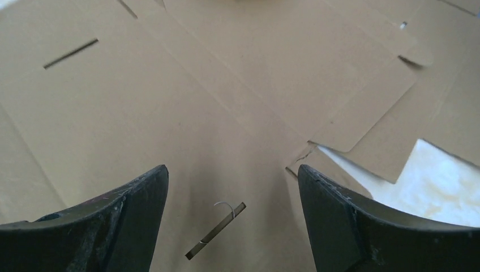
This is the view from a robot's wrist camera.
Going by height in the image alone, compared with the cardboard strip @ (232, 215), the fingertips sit higher.
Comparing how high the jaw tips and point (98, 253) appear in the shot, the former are higher.
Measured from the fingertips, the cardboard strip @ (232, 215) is 0.036 metres away.
